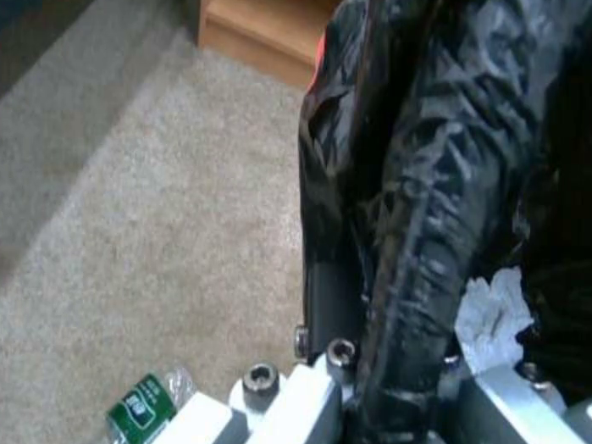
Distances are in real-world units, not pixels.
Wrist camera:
The spot at (x=1, y=141) and the spot at (x=434, y=213) are 731 mm apart.
Between the spot at (x=65, y=283) and the spot at (x=1, y=141), the one that lies farther from the camera is the spot at (x=1, y=141).
The distance from the camera to the spot at (x=75, y=147) exceeds that to the spot at (x=434, y=213) by 586 mm.
From the viewpoint of this photo, the spot at (x=240, y=196) is 710 mm away.
Looking at the spot at (x=47, y=128) and the spot at (x=395, y=431), what sits nearer the lens is the spot at (x=395, y=431).
